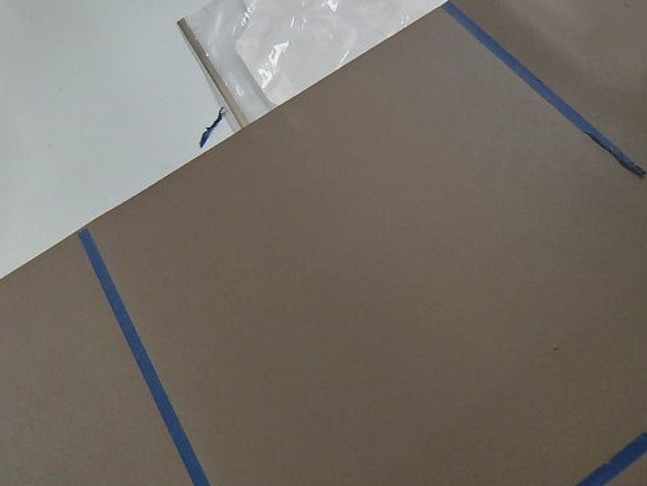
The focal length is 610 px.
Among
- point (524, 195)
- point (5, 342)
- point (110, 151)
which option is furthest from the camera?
point (110, 151)

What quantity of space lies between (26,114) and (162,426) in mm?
503

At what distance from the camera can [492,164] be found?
0.500 meters

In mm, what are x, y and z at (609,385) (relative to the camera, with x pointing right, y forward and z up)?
(195, 408, -97)

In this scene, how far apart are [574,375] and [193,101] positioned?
526mm

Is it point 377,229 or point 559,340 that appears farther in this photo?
point 377,229

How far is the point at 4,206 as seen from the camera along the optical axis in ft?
2.384

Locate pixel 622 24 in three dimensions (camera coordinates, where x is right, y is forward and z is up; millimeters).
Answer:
(270, 533, 198)

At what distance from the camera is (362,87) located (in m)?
0.564

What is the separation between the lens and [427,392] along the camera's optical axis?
1.421ft

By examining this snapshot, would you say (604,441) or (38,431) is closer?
(604,441)

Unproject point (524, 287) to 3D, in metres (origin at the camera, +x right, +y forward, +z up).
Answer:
(0.150, 0.450, -0.033)

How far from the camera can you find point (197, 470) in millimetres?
446

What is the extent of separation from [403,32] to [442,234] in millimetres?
220

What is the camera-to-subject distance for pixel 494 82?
1.754 feet

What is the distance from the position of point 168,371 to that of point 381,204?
0.704 ft

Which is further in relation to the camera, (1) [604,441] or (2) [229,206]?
(2) [229,206]

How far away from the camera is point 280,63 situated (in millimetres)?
731

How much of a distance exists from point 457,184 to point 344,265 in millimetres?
116

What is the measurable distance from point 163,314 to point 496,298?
266mm

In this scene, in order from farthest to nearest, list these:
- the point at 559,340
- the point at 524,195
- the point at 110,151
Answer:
the point at 110,151 → the point at 524,195 → the point at 559,340

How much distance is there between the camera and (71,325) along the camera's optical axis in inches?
20.50

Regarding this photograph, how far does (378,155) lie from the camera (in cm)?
52.7
